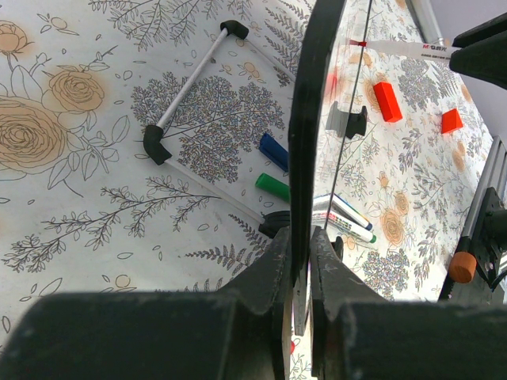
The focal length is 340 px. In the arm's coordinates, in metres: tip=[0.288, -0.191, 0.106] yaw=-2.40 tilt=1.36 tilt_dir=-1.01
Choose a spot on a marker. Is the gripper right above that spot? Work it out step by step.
Marker: pixel (341, 223)
Going straight down, the gripper lands at: (201, 270)
Offset right in the picture ~ 0.127 m
Offset up in the picture ~ 0.059 m
Picture right, in the arm's axes = (cos(yaw), sin(yaw)) = (cos(-2.40), sin(-2.40)) = (-0.737, -0.675)
Picture up, in the arm's axes = (-sin(yaw), cos(yaw)) = (0.675, -0.737)
Move = offset right * picture right + offset up * picture up = 0.127 * (-0.737, -0.675) + 0.059 * (0.675, -0.737) = (-0.054, -0.129) m
Target = tip + move = (0.288, -0.191) + (-0.054, -0.129) = (0.234, -0.320) m
Length of the move = sqrt((-0.054)**2 + (-0.129)**2) = 0.140 m
Lined up (within 0.02 m)? 0.140 >= 0.02, so no
